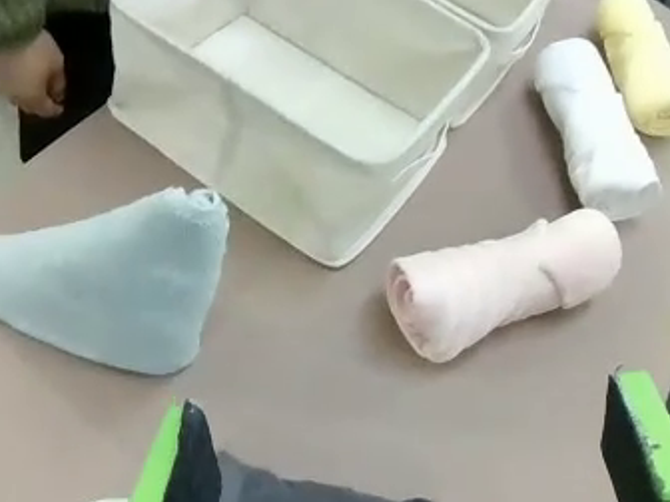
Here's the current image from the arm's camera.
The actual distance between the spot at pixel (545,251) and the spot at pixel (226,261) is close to 27 cm.
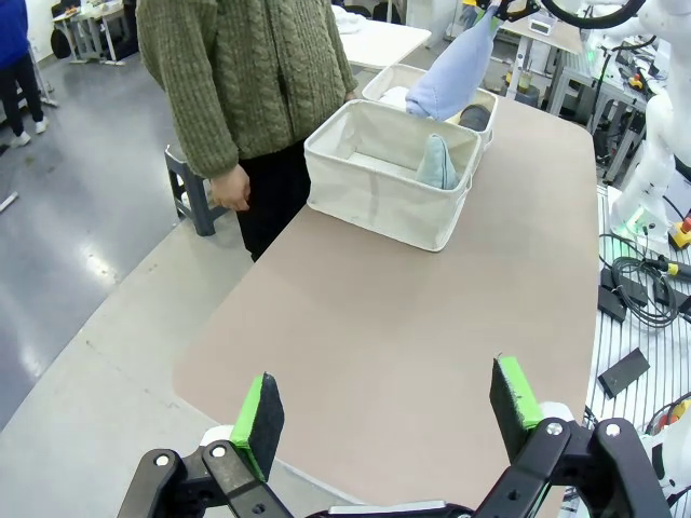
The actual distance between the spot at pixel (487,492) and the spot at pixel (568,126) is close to 108 cm.
